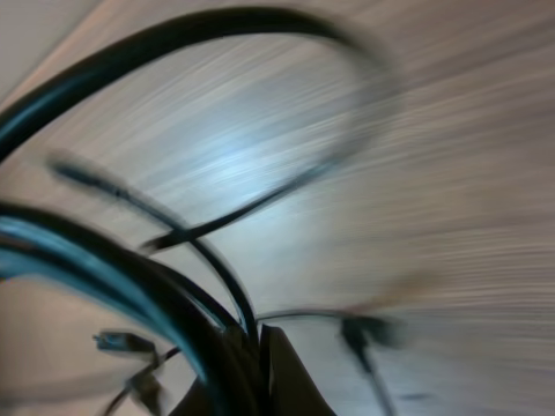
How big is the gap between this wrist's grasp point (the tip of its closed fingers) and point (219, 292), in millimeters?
309

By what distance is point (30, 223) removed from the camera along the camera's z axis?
0.242 ft

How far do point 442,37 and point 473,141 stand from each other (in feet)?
0.235

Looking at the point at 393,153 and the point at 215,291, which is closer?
the point at 393,153

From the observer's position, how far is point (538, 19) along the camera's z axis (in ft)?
0.734

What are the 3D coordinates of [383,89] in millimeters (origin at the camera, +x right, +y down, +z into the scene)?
(76, -86, 276)

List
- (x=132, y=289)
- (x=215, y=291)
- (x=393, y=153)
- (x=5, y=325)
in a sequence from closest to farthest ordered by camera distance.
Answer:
1. (x=132, y=289)
2. (x=393, y=153)
3. (x=215, y=291)
4. (x=5, y=325)

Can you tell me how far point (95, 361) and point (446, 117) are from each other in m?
0.581

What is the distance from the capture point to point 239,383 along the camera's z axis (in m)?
0.067

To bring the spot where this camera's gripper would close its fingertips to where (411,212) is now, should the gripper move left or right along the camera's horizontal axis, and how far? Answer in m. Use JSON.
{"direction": "right", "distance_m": 0.101}

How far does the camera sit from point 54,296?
1.944ft

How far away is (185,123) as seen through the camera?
15.36 inches

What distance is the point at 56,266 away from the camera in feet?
0.238

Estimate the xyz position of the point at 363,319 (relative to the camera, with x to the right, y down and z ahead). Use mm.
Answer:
(68, 89, 304)

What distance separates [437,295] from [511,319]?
4.5cm

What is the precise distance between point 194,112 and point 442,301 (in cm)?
28.2

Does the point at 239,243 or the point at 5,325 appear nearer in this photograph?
the point at 239,243

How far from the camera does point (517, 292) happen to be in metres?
0.245

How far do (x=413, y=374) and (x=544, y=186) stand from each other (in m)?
0.160

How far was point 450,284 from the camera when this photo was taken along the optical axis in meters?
0.266

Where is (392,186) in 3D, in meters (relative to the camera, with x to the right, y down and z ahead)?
(0.084, -0.016, 0.280)

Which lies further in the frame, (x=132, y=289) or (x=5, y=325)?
(x=5, y=325)

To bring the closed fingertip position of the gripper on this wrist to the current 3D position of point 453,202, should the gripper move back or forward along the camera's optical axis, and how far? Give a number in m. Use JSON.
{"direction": "forward", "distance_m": 0.164}

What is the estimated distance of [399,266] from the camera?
28.4 centimetres

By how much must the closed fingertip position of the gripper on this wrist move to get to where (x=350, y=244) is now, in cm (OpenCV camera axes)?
(6.4, -0.6, 20.8)

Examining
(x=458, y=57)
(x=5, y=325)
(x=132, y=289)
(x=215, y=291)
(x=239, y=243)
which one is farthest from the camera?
(x=5, y=325)

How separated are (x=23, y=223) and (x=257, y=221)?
0.921ft
